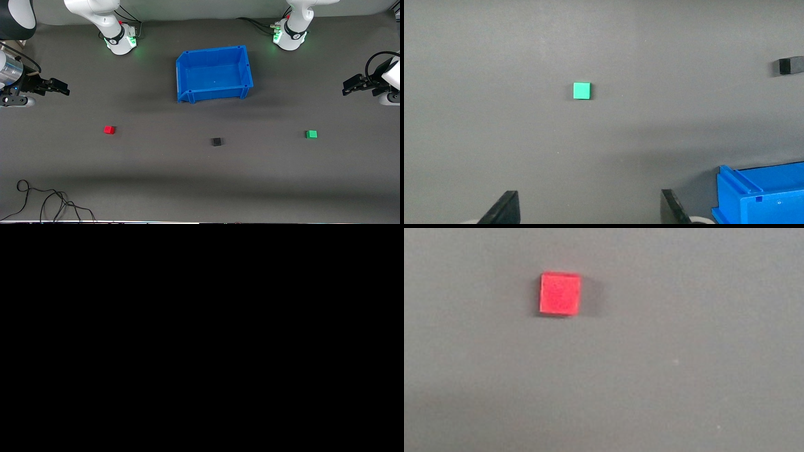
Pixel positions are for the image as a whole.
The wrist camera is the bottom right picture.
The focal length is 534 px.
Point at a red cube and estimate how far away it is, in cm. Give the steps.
Position in the image: (558, 296)
Endpoints: (560, 272), (560, 315)
Size in the image = 315 - 272 = 43 px
True size ≈ 4.1 cm
Distance = focal length * true size / size in the image = 534 * 4.1 / 43 = 50.9 cm
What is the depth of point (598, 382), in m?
0.559
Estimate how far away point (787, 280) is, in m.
0.532
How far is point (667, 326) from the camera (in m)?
0.544
